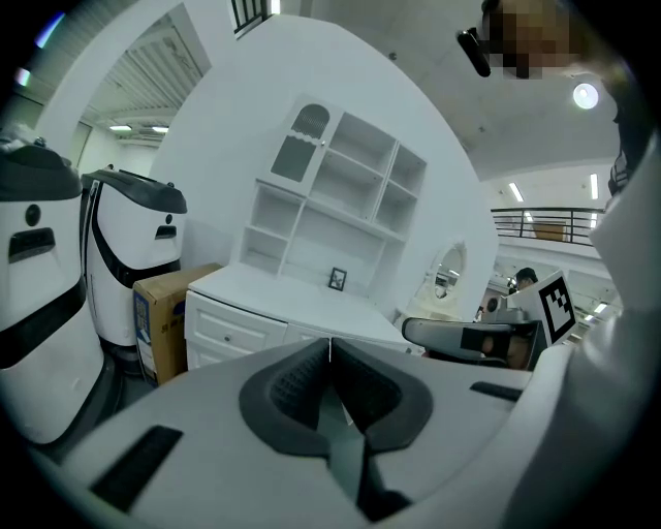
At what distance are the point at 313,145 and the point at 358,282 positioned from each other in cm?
105.1

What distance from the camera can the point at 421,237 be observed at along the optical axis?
1347 mm

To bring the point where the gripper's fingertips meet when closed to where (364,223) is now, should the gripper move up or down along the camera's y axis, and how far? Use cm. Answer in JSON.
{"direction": "up", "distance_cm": 30.1}

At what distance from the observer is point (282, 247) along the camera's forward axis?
1.107 m

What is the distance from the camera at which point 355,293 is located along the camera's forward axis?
4.211ft

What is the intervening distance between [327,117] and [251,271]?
43.13 inches

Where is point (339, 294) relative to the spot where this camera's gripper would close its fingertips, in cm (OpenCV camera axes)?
(6.3, 19.0, 101.6)

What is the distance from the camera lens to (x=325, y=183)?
110.5cm

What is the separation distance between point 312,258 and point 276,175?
2.050 feet

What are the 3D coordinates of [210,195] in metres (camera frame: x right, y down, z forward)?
(-0.899, -0.498, 0.961)

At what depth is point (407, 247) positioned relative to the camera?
41.36 inches

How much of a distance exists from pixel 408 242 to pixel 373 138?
0.831 meters

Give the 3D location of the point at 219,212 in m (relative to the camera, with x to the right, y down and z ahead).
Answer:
(-0.817, -0.367, 0.995)

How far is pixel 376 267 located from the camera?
4.237 ft

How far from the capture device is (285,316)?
0.575 metres

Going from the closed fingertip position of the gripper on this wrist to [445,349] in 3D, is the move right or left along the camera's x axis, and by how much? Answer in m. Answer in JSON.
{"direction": "right", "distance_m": 0.096}

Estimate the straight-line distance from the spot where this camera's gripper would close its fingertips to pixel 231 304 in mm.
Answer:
564

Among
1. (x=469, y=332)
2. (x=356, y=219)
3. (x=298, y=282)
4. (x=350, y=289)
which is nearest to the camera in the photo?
(x=469, y=332)

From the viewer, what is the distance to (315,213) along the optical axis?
112.3 centimetres

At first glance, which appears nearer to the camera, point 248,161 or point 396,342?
point 396,342

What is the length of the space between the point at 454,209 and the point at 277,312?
1.925 m

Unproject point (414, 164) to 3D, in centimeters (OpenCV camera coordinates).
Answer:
(69.5, -79.4, 106.9)

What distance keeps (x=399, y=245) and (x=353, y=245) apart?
0.347 m

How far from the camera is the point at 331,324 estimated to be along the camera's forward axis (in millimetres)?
646

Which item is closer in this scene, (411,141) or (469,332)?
(469,332)

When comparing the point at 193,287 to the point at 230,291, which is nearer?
the point at 193,287

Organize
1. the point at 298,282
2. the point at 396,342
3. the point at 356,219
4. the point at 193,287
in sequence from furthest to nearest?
the point at 298,282
the point at 356,219
the point at 396,342
the point at 193,287
